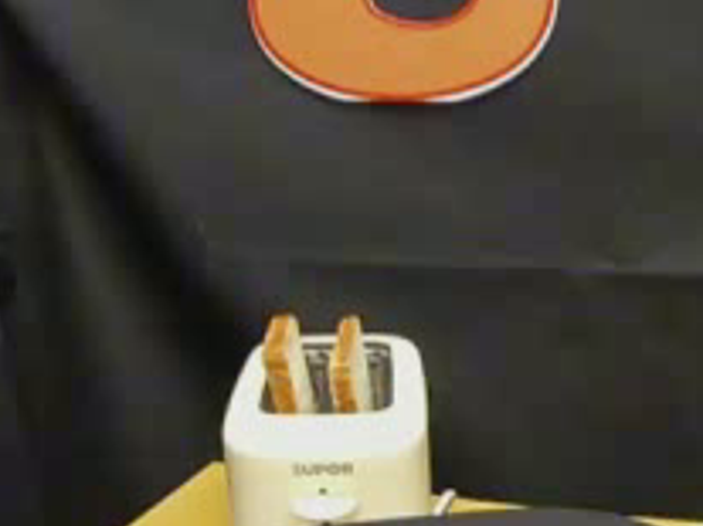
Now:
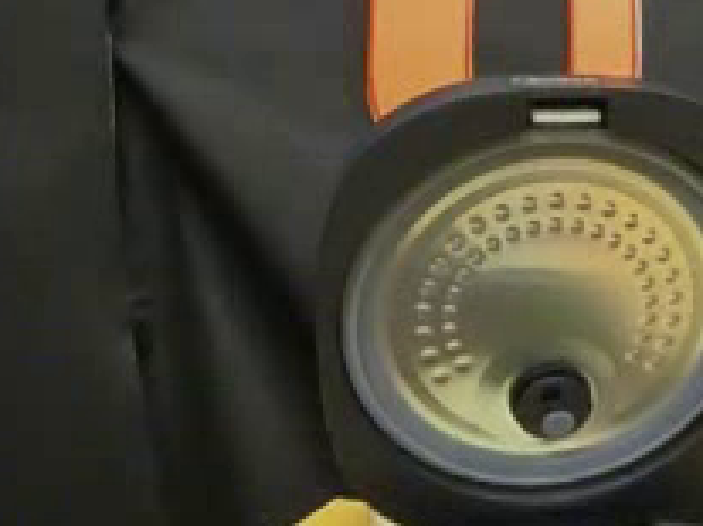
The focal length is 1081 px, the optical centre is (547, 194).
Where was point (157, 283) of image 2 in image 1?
[20, 220]
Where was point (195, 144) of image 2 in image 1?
[57, 65]
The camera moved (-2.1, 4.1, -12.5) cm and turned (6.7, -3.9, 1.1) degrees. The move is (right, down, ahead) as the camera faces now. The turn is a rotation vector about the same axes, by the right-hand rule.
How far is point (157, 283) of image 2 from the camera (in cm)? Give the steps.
Same point in image 1: (20, 220)
Lens distortion: too large to triangulate
Depth by eye ≈ 108.0 cm
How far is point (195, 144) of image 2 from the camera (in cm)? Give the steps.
Same point in image 1: (57, 65)
Lens distortion: too large to triangulate
Depth by eye ≈ 106.0 cm
